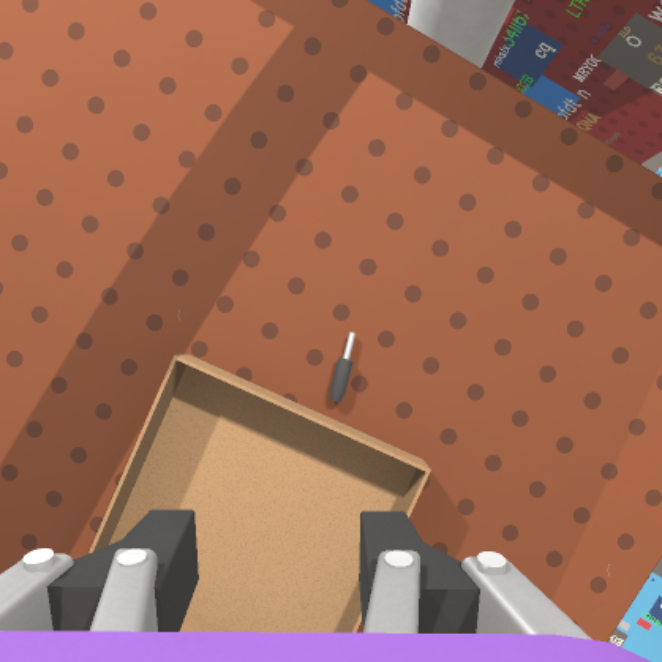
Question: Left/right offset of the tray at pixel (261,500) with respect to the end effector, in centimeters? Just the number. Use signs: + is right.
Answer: -3.5

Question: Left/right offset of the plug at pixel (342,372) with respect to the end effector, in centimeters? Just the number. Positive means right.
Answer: 1.8

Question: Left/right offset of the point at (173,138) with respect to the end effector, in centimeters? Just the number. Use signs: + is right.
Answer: -9.0

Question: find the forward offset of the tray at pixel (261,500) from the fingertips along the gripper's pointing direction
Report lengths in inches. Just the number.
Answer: 9.5

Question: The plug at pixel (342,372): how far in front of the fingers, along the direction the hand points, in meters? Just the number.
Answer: 0.252

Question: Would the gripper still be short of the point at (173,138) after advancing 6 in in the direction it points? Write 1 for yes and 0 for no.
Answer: 1

